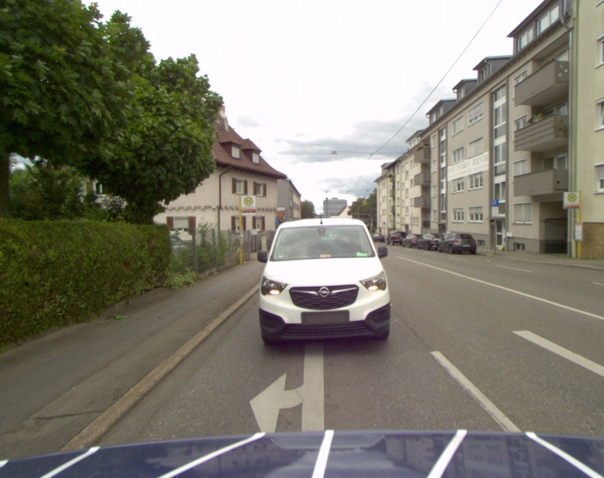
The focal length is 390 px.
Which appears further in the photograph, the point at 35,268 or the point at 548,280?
the point at 548,280

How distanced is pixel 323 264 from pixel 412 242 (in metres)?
31.8

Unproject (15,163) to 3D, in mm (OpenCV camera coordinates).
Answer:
(-3398, -897, 4956)

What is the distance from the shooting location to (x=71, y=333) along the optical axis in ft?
21.0

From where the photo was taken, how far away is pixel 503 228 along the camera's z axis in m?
27.2

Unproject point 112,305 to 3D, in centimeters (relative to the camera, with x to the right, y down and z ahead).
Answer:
(-340, 120, 744)

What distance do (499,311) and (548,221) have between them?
1815cm

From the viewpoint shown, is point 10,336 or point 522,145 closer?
point 10,336

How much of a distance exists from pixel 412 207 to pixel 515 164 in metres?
28.4

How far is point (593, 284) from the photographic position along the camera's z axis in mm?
10835

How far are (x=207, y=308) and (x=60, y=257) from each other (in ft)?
11.0

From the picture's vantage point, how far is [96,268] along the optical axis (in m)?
6.66

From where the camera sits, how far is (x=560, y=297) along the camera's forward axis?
854cm

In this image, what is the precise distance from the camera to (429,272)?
14.2 metres

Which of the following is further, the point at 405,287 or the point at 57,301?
the point at 405,287

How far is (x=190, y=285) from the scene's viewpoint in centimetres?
1137

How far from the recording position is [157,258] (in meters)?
9.35

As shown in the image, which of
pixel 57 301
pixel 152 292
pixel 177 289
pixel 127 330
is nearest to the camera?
pixel 57 301

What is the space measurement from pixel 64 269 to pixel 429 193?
46.5 m

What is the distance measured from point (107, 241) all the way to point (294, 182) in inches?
2115

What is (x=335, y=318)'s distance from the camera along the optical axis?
508 cm

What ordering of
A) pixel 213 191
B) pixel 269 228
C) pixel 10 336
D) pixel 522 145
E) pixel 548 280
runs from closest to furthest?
pixel 10 336 → pixel 548 280 → pixel 522 145 → pixel 213 191 → pixel 269 228

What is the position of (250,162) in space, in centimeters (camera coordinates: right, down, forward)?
(-410, -636, 3304)
